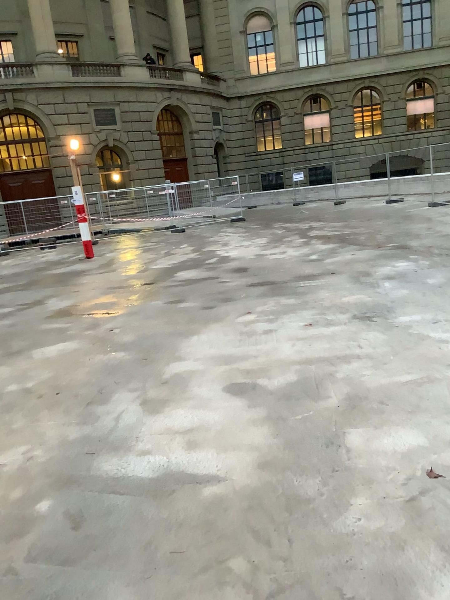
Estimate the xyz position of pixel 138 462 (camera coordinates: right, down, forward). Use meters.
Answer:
(-0.49, 0.96, 2.82)

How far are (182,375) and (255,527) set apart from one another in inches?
73.3

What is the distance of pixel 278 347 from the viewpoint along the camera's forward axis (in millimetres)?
4336

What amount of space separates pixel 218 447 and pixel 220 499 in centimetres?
45

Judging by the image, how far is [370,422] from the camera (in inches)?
114

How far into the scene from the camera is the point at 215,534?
2186 mm

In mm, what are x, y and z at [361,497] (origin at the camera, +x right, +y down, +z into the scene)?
(631, 938, 2291)

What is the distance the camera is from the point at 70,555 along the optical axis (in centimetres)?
217

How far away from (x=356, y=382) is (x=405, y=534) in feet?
4.76

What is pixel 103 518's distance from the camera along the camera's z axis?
2389 millimetres

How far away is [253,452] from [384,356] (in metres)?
1.55

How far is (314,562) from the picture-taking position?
196cm

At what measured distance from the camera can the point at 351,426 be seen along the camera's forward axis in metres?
2.87

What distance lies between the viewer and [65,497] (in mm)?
2588

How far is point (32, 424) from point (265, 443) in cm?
167

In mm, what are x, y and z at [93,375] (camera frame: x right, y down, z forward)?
(-1094, 686, 4180)

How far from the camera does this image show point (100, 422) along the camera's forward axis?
334 cm
